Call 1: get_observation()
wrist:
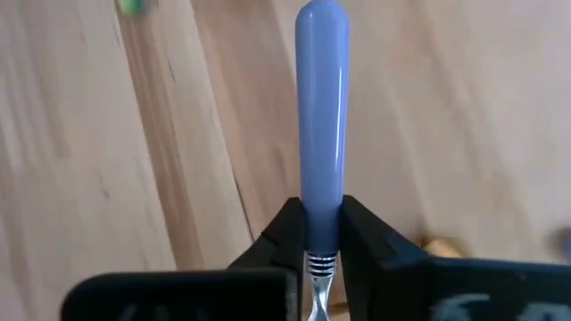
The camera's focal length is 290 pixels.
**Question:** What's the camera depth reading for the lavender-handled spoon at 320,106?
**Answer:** The lavender-handled spoon at 320,106 sits about 85 mm away.

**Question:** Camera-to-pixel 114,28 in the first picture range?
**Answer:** It's 163 mm away.

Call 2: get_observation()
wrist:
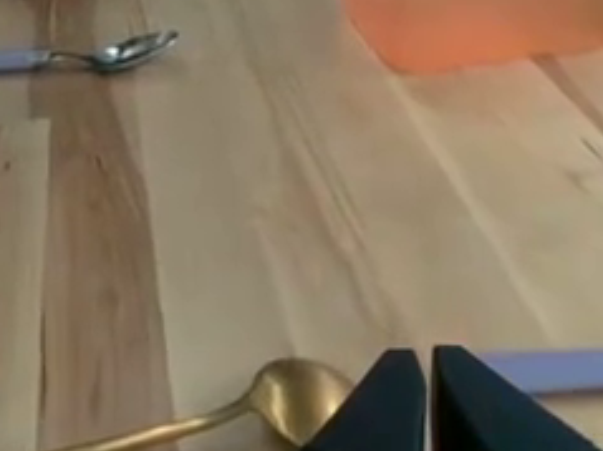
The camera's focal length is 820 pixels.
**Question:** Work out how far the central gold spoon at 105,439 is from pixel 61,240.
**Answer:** Somewhere around 114 mm.

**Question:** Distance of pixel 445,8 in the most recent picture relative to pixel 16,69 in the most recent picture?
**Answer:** approx 243 mm

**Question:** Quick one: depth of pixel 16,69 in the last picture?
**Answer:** That's 477 mm.

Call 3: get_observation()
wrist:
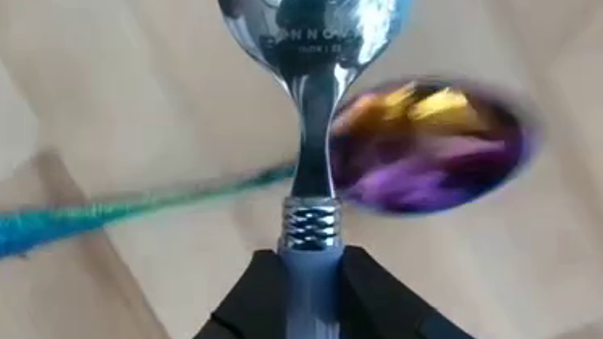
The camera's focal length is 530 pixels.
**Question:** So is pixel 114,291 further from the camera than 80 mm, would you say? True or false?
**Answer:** True.

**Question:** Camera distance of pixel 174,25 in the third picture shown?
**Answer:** Looks like 147 mm.

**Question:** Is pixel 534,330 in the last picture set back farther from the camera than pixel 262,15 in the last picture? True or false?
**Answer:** True.

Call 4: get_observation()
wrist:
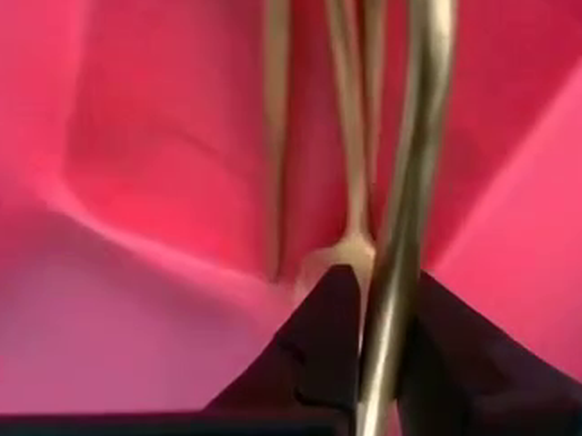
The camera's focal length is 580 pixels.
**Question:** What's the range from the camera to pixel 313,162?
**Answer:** It's 150 mm away.

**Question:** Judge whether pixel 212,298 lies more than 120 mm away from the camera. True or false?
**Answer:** True.

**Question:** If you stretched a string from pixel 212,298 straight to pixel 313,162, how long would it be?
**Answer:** Looks like 62 mm.

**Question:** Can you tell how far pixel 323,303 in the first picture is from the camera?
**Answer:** It's 97 mm away.

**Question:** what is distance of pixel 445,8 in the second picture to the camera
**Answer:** Depth: 437 mm.

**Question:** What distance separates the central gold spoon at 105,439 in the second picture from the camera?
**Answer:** Close to 261 mm.

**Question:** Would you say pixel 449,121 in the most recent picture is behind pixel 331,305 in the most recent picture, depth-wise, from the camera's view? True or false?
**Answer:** True.

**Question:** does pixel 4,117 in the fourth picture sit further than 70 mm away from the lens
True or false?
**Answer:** True.

